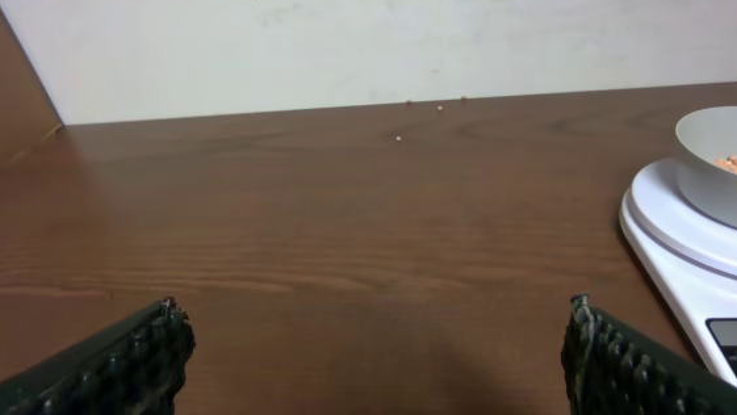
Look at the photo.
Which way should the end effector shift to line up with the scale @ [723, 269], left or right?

Right!

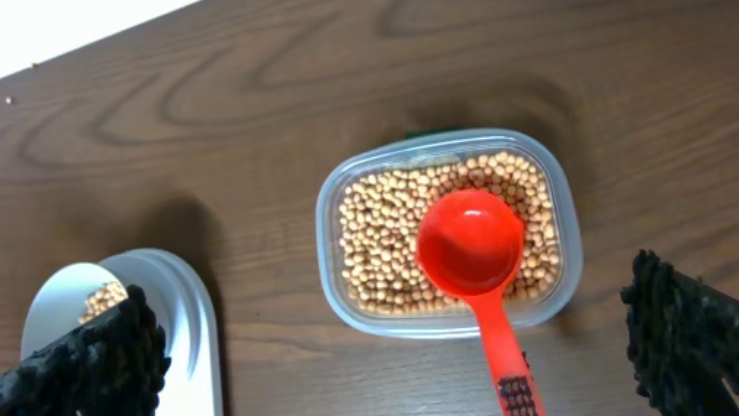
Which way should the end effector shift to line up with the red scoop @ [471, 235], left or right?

Right!

